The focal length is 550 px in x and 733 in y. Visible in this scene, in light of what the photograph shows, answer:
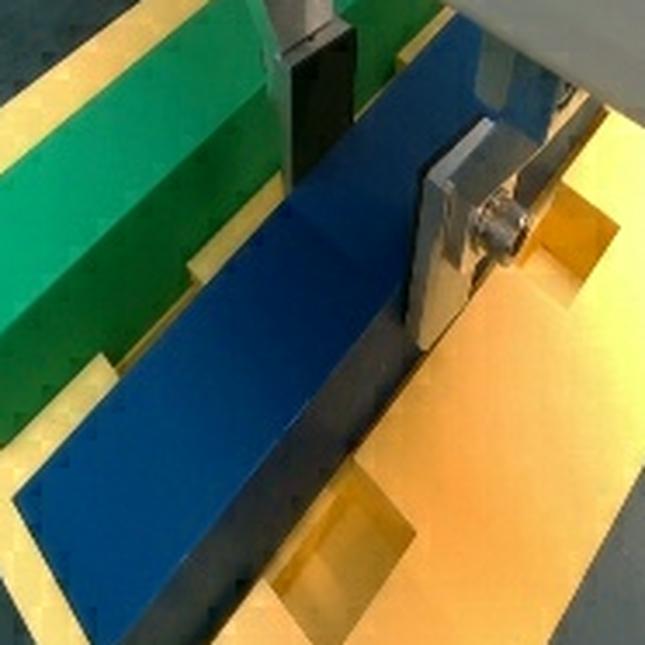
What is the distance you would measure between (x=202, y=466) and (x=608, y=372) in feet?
0.373

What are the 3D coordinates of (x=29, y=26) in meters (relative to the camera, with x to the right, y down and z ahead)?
(-0.151, -0.115, 0.289)

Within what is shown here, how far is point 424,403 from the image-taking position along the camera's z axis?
150mm

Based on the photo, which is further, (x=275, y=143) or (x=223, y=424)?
(x=275, y=143)

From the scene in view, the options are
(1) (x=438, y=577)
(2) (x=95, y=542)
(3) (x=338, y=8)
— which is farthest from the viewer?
(3) (x=338, y=8)

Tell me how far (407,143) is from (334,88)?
0.074 ft

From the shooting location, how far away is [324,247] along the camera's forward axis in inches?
5.21

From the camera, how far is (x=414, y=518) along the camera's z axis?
0.450 ft

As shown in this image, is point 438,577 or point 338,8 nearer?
point 438,577

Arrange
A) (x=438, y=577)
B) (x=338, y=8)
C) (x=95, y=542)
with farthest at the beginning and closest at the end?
(x=338, y=8)
(x=438, y=577)
(x=95, y=542)

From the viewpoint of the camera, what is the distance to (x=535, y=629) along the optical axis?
124mm

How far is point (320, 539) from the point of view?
157mm

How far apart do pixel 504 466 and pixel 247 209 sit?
0.335 feet

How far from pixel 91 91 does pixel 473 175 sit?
0.165 meters

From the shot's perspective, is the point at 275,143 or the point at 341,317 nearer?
the point at 341,317

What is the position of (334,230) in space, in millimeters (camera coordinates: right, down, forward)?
(3, -17, 135)

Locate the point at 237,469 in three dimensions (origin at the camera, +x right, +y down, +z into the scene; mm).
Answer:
(-17, 22, 110)

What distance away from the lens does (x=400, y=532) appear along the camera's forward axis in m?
0.145

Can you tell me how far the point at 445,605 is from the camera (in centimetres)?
12.8

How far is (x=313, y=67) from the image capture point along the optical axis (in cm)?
13.1

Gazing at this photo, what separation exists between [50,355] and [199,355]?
0.057 metres

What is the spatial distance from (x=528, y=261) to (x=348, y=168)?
0.289 ft

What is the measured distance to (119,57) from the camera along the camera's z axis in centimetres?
22.0
